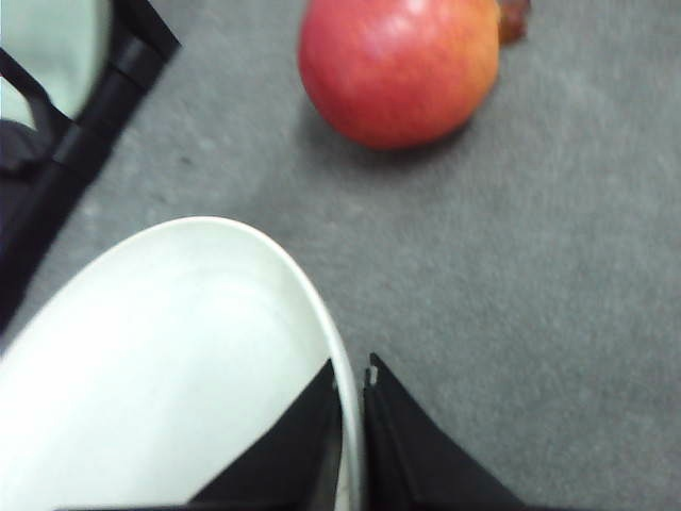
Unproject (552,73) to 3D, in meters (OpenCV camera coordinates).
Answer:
(0.087, -0.079, 0.213)

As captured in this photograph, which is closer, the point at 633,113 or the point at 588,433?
the point at 588,433

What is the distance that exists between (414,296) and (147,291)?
0.106 metres

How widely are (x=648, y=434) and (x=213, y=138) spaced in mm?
231

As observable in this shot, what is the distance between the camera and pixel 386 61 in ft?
0.537

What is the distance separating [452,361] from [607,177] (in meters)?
0.093

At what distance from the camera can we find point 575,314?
16.8 centimetres

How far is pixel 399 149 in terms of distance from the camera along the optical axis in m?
0.220

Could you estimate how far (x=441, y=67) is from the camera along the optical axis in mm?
165

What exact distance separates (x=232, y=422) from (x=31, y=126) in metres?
0.213

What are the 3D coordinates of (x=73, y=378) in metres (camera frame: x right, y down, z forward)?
(-0.115, 0.051, 0.199)

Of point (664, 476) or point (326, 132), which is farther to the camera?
point (326, 132)

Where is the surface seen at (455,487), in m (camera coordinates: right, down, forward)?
(0.015, 0.035, 0.072)

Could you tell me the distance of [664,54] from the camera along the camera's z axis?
0.661 ft

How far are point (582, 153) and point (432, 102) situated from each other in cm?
6.8

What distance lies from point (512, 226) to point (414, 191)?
44 mm

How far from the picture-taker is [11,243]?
0.788 ft

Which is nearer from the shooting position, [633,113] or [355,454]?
[355,454]

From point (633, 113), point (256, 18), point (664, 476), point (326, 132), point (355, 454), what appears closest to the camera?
point (355, 454)

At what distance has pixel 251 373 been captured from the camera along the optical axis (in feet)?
0.538

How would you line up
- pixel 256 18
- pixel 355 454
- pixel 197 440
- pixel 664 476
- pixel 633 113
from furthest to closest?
pixel 256 18 > pixel 633 113 > pixel 197 440 > pixel 664 476 > pixel 355 454

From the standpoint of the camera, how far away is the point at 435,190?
0.205 metres

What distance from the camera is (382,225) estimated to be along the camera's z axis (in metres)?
0.206
